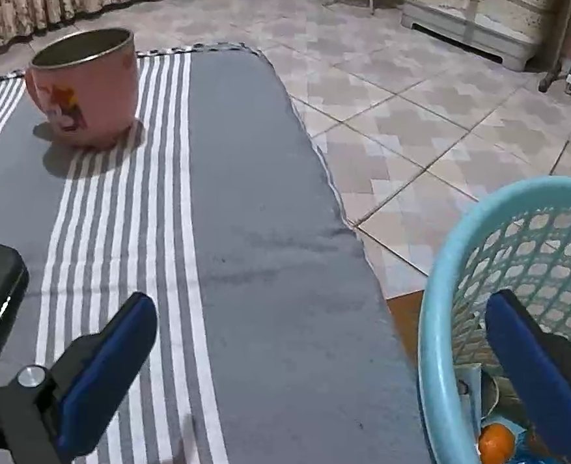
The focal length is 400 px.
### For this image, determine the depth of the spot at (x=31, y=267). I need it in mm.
186

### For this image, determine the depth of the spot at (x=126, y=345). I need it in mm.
93

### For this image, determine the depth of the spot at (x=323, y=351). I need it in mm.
164

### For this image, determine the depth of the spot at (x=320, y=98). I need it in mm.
1272

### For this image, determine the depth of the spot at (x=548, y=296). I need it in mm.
269

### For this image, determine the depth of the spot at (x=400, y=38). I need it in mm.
1734

